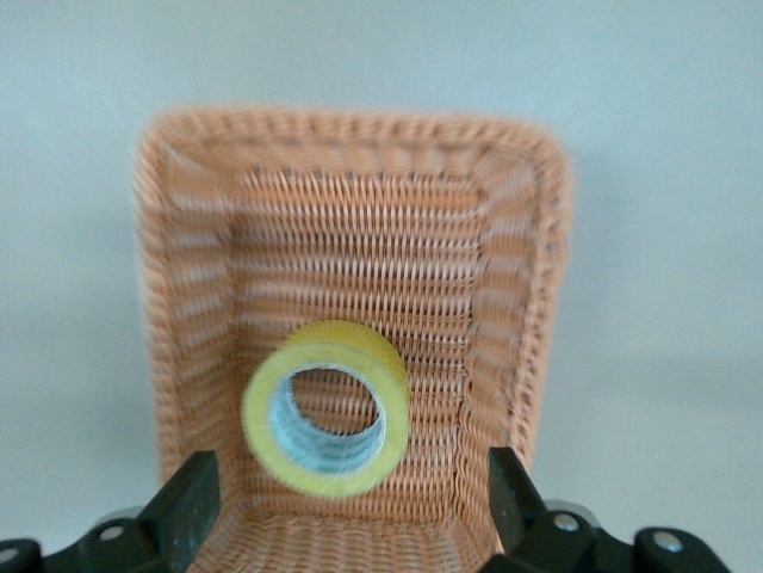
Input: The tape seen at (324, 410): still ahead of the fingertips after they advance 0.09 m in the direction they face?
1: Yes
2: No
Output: 1
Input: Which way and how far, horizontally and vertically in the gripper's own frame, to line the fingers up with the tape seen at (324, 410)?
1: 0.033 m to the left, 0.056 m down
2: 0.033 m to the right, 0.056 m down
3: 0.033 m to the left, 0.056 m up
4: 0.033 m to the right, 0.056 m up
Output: 1
